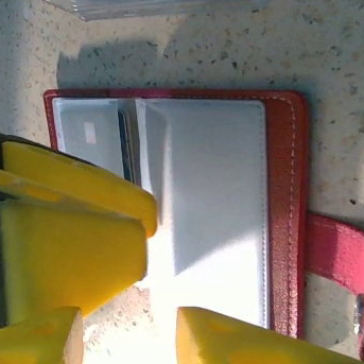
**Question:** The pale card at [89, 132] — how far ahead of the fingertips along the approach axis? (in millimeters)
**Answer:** about 128 mm

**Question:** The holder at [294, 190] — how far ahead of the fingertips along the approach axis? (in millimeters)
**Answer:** about 51 mm

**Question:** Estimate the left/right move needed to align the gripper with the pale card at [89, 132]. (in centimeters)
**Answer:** 1.9 cm to the left

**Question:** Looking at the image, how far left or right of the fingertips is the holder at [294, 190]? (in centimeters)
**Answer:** 5.4 cm to the right

